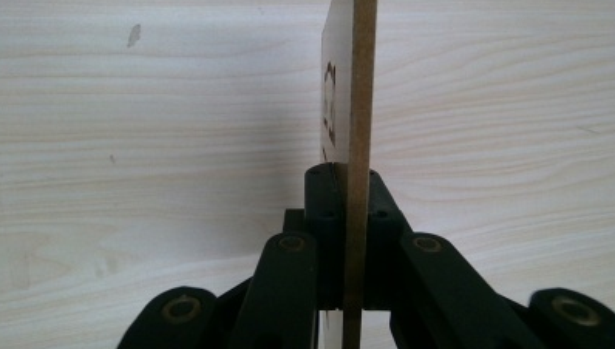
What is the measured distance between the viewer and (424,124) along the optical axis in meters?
0.255

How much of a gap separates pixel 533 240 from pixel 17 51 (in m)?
0.392

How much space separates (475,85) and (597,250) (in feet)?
0.591

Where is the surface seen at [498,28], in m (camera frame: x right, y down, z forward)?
(0.154, -0.118, 0.267)

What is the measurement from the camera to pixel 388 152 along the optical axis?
24.9 cm

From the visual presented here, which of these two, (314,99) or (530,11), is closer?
(314,99)

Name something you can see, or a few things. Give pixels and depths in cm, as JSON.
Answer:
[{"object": "thin wooden board", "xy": [353, 84], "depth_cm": 6.9}]

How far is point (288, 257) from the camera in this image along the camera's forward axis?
7.1 centimetres

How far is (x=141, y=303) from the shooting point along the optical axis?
0.219 meters

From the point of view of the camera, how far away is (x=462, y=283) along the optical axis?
6.2 centimetres

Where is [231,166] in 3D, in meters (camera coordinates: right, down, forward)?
(-0.052, -0.006, 0.229)

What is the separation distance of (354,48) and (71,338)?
0.251 metres

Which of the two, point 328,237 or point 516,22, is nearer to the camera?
point 328,237

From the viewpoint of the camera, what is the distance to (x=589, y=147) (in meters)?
0.282

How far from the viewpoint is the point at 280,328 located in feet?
0.170

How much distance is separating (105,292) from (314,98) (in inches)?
7.45

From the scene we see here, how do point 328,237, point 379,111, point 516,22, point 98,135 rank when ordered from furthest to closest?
1. point 516,22
2. point 379,111
3. point 98,135
4. point 328,237

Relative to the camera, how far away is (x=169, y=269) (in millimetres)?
222
